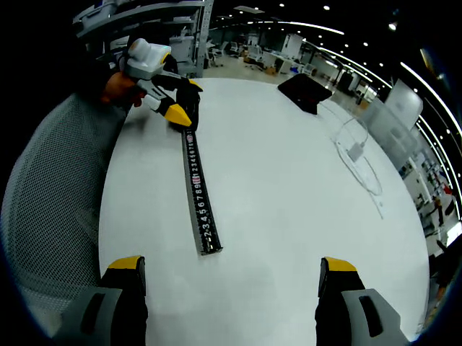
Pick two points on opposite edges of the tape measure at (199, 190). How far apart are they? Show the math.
Real size ≈ 2.7 cm
Opposite edges: (187, 194), (206, 189)
Apparent size = √((206 - 187)² + (194 - 189)²) = 20 px
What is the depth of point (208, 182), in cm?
22.6
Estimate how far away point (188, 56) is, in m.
0.911
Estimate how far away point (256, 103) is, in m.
0.410
